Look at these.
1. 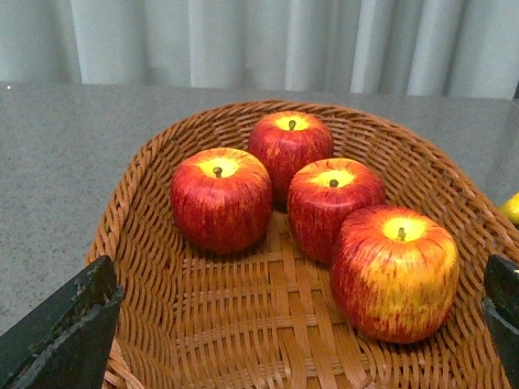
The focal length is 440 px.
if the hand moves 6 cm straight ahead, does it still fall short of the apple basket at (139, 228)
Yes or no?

Yes.

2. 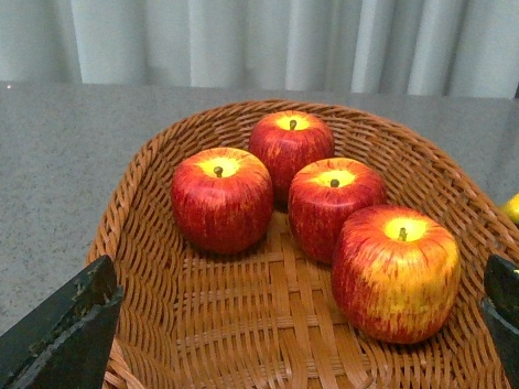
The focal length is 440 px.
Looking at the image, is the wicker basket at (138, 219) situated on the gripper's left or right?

left

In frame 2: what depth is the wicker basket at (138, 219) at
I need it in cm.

27.4

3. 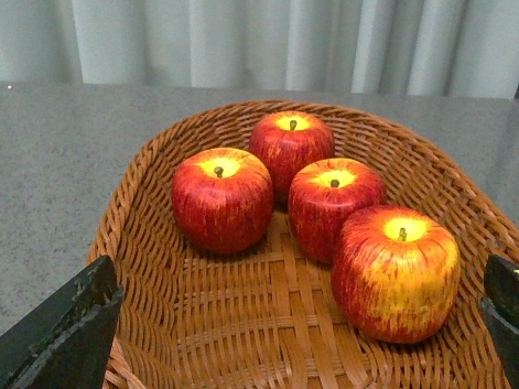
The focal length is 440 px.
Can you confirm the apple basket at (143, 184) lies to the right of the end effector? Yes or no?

No.

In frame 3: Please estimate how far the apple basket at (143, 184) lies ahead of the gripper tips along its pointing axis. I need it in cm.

17.8

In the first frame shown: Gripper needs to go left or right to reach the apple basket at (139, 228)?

left

